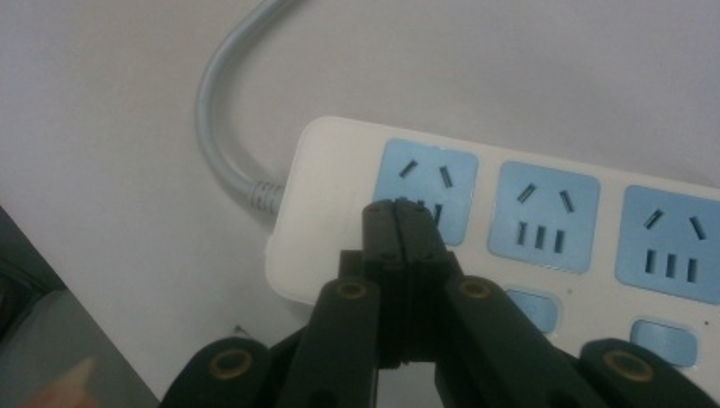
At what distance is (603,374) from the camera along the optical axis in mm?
53

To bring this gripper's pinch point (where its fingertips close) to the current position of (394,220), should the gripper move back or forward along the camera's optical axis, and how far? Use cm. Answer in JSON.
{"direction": "back", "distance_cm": 1.7}

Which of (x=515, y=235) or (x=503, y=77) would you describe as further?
(x=503, y=77)

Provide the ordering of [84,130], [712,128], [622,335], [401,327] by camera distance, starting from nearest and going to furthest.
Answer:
[401,327]
[622,335]
[712,128]
[84,130]

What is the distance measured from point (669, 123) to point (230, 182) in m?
0.189

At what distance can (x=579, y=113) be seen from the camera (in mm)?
162

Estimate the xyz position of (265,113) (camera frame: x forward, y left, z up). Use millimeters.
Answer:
(173, 44, 42)

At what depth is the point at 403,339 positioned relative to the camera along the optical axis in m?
0.080

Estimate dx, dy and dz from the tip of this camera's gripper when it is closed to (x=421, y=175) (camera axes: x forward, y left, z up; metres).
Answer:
(0.020, -0.013, 0.016)

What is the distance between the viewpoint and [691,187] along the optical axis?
0.406ft

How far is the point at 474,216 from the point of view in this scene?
0.419 ft

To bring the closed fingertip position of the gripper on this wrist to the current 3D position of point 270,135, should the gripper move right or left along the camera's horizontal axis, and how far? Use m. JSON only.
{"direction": "left", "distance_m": 0.050}

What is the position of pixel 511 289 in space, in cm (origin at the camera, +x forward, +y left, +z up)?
(12.2, -5.1, -2.9)

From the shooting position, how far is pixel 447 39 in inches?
6.76

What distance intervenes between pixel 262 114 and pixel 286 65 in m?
0.027

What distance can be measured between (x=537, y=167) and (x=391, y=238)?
0.240 feet

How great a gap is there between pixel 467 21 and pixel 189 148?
143 mm

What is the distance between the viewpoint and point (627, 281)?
0.392ft

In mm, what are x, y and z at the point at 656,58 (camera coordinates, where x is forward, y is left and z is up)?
(163, -132, 64)

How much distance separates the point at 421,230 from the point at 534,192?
61mm

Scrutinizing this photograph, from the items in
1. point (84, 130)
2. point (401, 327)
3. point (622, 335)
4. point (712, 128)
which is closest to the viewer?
point (401, 327)

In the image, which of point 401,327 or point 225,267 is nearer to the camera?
point 401,327

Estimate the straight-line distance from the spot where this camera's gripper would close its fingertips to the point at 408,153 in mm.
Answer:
34

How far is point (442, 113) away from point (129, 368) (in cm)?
17.9

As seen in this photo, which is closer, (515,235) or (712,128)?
(515,235)

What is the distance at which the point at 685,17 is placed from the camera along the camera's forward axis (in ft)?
0.540

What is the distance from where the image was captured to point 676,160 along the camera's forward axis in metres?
0.155
